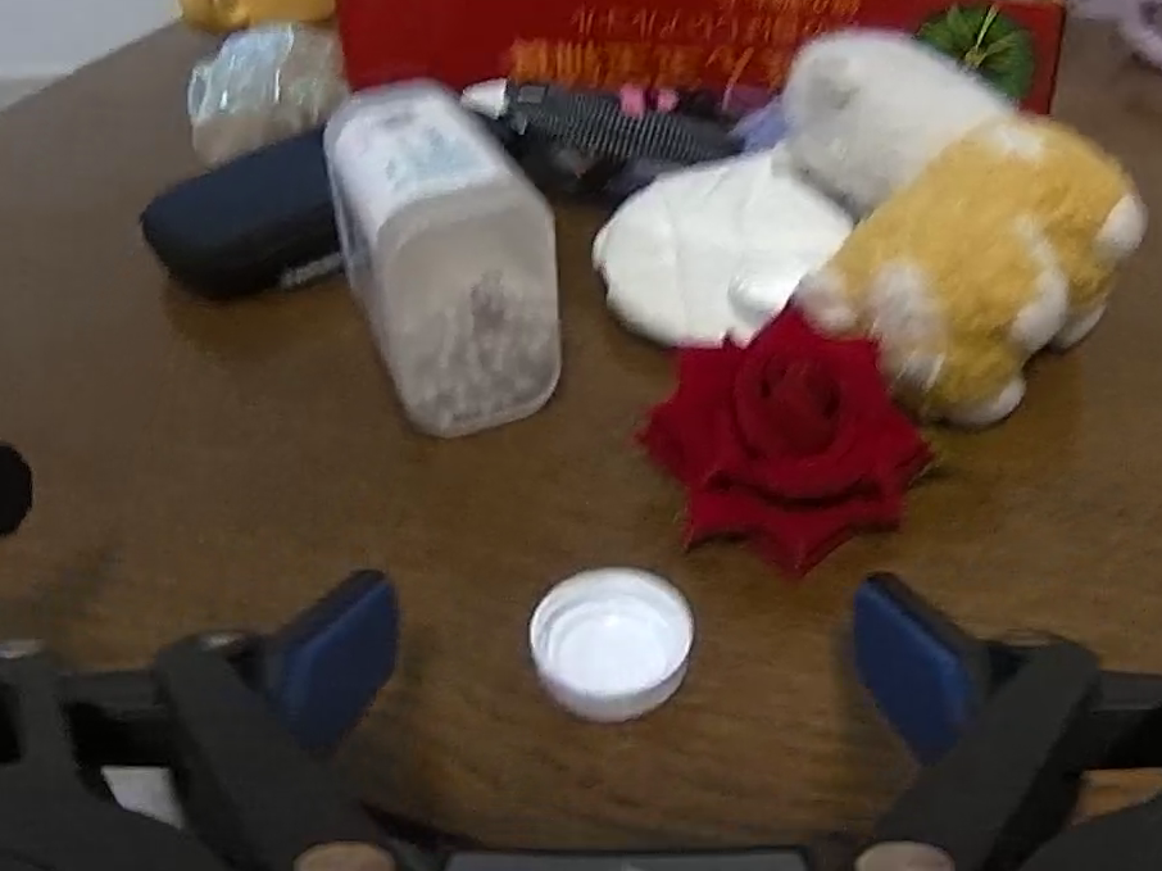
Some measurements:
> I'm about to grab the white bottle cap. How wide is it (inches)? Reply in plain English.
About 1.2 inches.
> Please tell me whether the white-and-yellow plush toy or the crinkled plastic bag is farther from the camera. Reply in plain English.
the crinkled plastic bag
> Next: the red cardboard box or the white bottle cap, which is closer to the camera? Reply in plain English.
Looks like the white bottle cap.
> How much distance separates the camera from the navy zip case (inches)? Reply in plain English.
The camera is 11.3 inches from the navy zip case.
